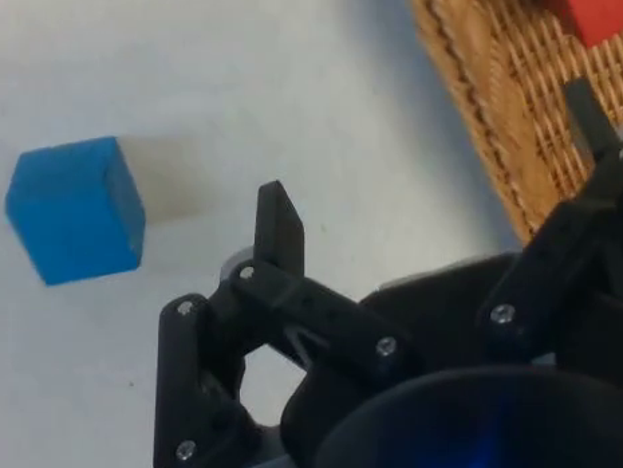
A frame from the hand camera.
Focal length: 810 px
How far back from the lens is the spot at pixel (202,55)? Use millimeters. about 389 millimeters
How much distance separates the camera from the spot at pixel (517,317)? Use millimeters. about 133 millimeters
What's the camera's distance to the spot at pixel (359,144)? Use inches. about 16.7 inches
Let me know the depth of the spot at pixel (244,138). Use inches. about 16.4 inches
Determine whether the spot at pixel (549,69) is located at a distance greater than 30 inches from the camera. no
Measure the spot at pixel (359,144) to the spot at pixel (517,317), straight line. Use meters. about 0.299 meters
